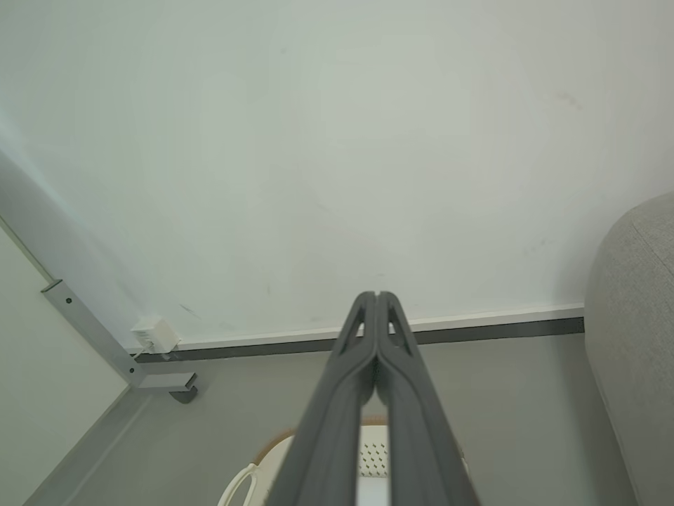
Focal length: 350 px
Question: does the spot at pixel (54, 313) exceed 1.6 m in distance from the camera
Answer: No

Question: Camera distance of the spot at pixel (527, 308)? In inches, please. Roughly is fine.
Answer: 25 in.

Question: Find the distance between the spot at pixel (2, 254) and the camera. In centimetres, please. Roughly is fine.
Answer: Approximately 74 cm.

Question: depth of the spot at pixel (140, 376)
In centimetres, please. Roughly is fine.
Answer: I'd say 91 cm.

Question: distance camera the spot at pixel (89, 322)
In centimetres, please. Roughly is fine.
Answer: It's roughly 83 cm from the lens.

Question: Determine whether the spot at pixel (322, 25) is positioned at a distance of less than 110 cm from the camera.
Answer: Yes

